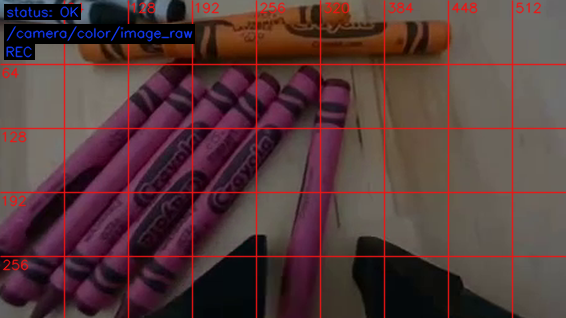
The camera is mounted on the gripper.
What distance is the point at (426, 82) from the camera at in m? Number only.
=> 0.121
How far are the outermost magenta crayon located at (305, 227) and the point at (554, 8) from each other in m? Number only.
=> 0.103
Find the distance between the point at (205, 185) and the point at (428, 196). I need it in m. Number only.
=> 0.063
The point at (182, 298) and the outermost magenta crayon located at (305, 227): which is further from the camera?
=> outermost magenta crayon located at (305, 227)
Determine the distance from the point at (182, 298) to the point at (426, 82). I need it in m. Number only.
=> 0.093
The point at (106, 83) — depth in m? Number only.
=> 0.127
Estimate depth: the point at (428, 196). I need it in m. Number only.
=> 0.112
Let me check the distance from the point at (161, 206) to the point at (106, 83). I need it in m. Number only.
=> 0.047
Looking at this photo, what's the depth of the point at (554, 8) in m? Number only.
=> 0.125
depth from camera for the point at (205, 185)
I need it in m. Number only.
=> 0.112
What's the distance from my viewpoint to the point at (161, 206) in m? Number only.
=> 0.109
